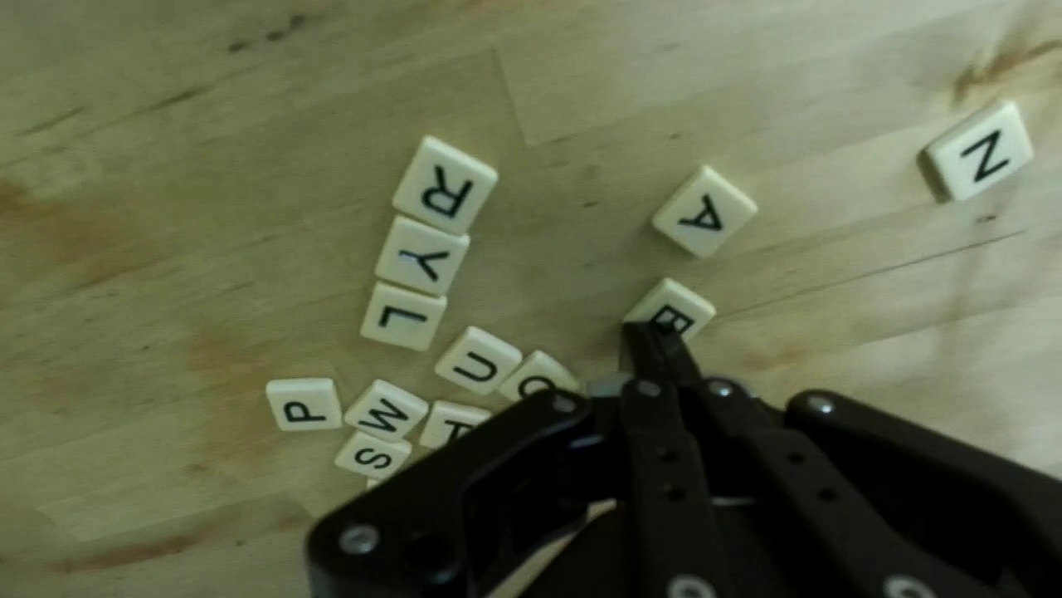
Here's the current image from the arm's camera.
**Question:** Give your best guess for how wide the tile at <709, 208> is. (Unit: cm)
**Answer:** 1.9 cm

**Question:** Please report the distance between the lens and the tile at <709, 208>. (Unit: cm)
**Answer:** 14.9 cm

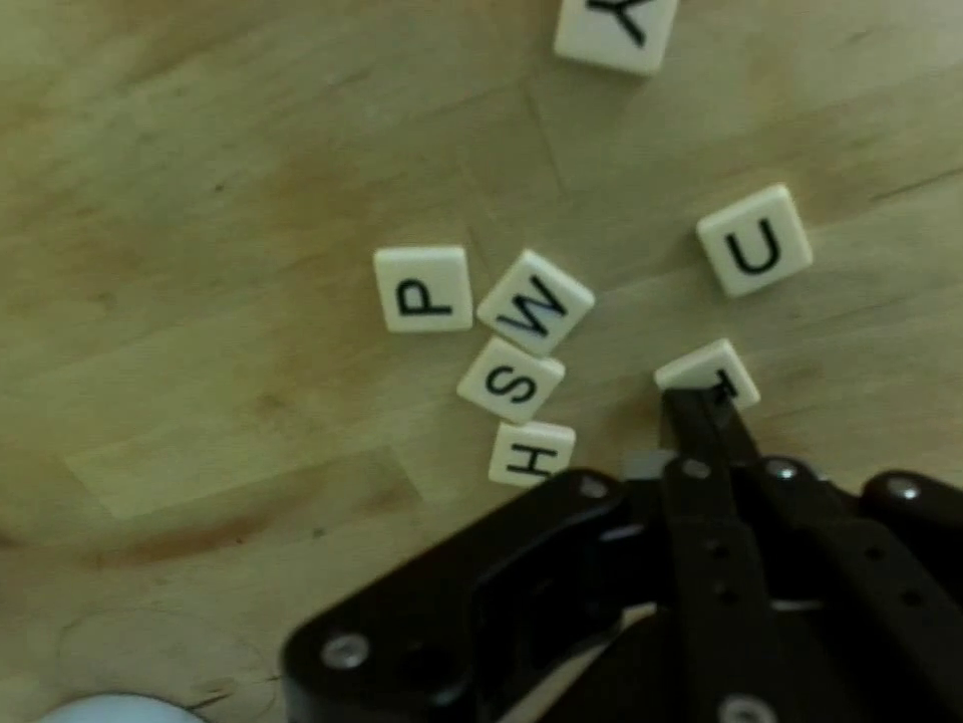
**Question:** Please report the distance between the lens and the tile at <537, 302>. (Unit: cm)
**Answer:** 15.6 cm

